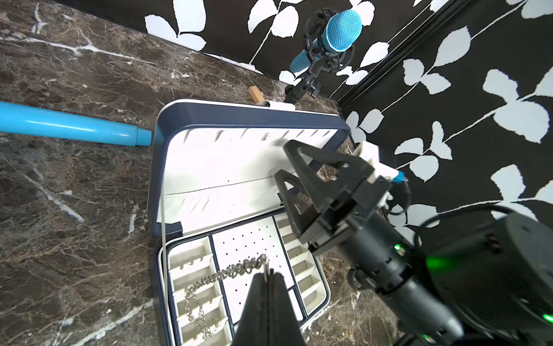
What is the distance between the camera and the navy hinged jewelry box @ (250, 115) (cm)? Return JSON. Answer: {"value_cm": 17.3}
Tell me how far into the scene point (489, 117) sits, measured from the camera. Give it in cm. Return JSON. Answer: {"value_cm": 55.3}
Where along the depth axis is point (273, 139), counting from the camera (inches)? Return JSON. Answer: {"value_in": 8.0}
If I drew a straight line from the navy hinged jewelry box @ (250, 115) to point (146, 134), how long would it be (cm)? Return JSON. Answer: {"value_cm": 23.2}
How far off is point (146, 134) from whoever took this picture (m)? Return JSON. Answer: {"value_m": 0.311}
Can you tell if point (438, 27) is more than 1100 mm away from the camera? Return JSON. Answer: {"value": false}
